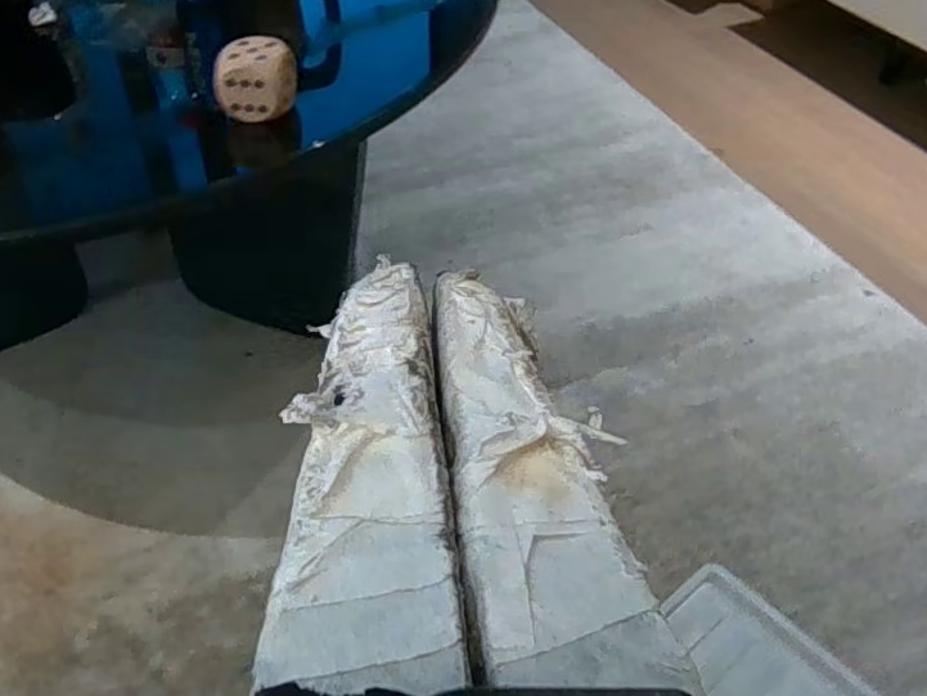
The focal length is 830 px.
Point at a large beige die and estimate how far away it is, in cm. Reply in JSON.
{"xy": [257, 57], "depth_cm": 62.7}
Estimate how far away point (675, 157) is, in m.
1.32
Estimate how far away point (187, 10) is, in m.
0.82
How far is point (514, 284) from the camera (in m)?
1.12
